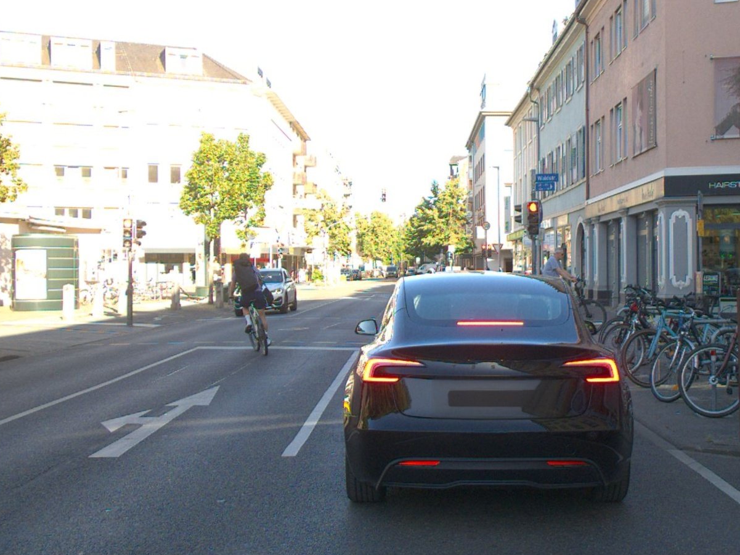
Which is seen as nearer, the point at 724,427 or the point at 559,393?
the point at 559,393

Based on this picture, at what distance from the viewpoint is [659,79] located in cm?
2760

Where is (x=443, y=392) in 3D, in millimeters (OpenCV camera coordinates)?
(423, 627, 5670)

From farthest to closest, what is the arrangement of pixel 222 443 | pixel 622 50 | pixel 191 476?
pixel 622 50 → pixel 222 443 → pixel 191 476

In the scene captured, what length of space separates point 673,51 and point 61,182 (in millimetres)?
63202

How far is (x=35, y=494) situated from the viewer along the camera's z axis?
22.9 ft

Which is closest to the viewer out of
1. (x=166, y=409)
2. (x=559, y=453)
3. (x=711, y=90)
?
(x=559, y=453)

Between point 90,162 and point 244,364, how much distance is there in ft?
227

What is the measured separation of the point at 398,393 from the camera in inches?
229

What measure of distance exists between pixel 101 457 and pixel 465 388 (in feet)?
12.7

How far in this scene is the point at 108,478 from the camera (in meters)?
7.43

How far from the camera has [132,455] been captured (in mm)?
8334

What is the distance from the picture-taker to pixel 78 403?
11.8 m

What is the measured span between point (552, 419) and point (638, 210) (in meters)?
25.9

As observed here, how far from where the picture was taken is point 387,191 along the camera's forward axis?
6492 cm

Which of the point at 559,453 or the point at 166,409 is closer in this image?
the point at 559,453

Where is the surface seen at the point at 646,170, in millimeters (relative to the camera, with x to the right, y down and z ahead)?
(8303, -3075, 29375)

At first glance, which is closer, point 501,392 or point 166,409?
point 501,392

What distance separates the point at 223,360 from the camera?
1703 centimetres

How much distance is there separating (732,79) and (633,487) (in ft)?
73.5

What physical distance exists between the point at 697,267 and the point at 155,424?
65.5 feet

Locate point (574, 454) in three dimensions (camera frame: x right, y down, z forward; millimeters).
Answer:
(1162, 961, 5600)

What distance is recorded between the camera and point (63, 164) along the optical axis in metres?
80.7
